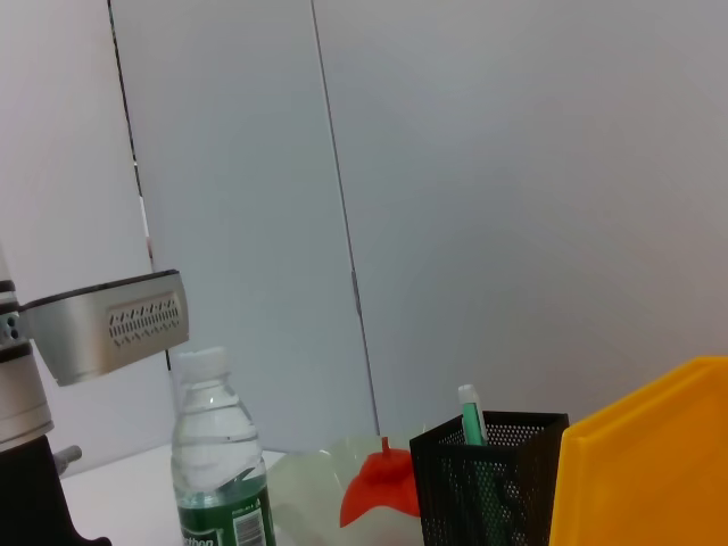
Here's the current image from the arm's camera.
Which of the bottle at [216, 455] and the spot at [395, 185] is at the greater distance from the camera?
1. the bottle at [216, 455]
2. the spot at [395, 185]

2

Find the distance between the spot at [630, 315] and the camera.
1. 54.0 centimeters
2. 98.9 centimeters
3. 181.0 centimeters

1

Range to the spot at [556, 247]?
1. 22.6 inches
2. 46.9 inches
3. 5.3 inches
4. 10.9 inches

1

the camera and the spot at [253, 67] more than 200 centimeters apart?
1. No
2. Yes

1

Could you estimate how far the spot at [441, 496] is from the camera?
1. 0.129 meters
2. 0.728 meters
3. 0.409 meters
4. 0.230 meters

3

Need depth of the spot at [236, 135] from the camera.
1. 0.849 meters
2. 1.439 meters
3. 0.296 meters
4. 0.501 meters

1

